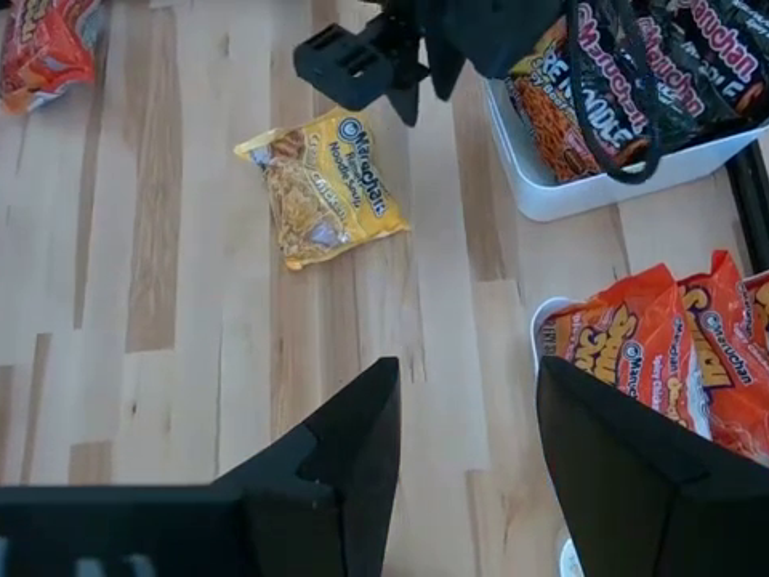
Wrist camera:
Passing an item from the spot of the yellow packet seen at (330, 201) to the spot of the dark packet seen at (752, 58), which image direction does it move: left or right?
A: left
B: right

B

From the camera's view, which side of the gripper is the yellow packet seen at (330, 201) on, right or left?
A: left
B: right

A

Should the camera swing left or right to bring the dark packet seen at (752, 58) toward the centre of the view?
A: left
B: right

B

